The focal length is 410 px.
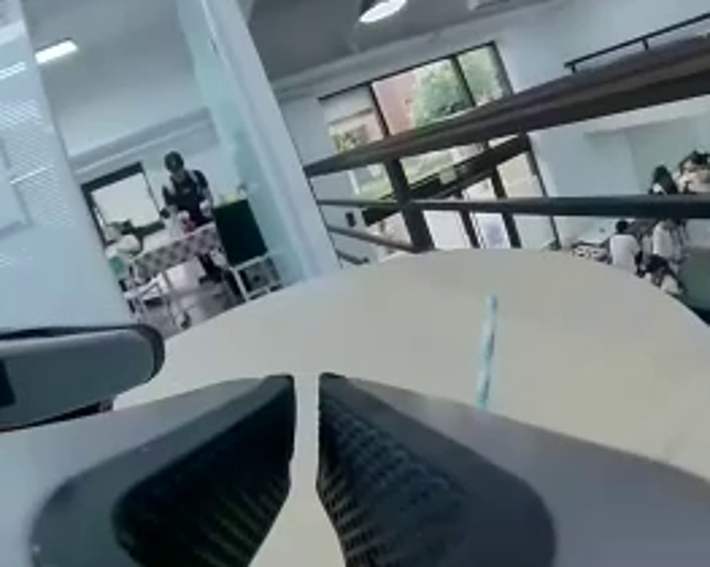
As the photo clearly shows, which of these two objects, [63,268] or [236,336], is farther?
[63,268]

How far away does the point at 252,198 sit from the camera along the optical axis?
2.612 metres

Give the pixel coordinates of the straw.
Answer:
(487, 346)

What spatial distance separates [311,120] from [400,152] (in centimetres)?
426.2

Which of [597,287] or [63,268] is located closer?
[597,287]

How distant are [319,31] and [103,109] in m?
2.903

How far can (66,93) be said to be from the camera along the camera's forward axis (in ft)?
11.525

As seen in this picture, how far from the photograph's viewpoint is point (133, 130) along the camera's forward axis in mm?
3936

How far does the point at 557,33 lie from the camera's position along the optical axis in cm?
631.6

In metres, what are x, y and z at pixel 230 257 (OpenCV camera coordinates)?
(-0.976, -0.179, 3.125)

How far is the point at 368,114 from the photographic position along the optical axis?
18.184 ft

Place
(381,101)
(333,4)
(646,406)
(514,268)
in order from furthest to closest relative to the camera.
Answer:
(381,101), (333,4), (514,268), (646,406)

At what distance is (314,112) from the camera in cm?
507.8

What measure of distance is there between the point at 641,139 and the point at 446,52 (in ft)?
14.946

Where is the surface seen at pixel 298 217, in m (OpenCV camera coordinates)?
(-0.285, -0.328, 2.025)

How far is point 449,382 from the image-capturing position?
45.8 centimetres

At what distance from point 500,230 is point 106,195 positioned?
21.118 ft

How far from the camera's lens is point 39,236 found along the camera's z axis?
1.584 m
